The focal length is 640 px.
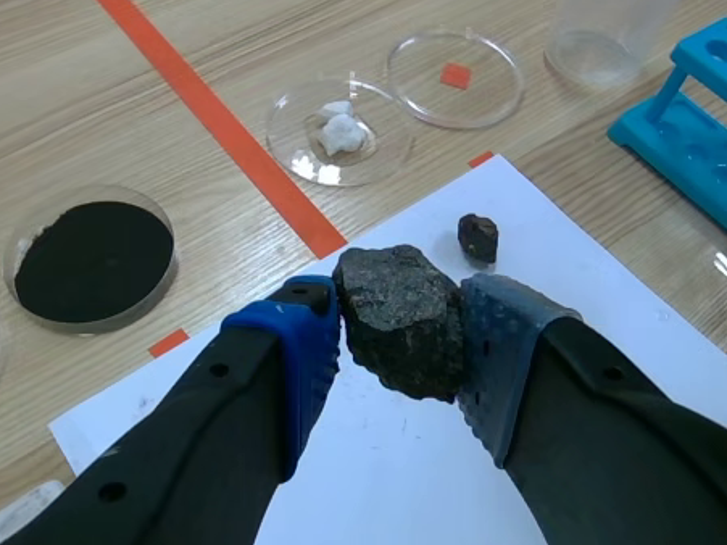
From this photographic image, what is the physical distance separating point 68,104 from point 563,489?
39.5 cm

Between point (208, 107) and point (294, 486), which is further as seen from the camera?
point (208, 107)

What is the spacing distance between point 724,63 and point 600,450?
328mm

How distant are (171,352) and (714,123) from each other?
1.174 feet

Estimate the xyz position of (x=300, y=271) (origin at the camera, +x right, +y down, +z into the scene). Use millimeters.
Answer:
(-34, 0, 345)

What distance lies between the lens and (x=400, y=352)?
0.143 meters

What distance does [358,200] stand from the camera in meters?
0.374

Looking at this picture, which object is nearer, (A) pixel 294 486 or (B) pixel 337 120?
(A) pixel 294 486

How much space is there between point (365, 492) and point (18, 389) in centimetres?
17.3

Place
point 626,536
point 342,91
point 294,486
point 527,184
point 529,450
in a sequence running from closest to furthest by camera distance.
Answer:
point 626,536 → point 529,450 → point 294,486 → point 527,184 → point 342,91

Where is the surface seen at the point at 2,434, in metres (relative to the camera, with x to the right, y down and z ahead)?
(-0.168, 0.075, 0.283)

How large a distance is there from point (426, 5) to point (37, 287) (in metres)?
0.335

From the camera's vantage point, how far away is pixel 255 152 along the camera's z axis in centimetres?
38.9

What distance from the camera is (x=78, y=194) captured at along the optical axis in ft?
1.185

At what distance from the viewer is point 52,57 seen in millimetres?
423

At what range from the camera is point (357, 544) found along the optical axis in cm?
26.9

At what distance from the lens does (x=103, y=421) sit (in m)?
0.290

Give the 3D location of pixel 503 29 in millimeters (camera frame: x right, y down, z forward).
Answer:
(101, -174, 470)

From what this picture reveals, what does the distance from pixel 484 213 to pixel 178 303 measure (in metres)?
0.181

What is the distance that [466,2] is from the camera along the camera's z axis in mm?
486

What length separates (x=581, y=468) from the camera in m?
0.103

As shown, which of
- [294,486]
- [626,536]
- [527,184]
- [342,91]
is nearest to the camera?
[626,536]

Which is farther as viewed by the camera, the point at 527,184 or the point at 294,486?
the point at 527,184
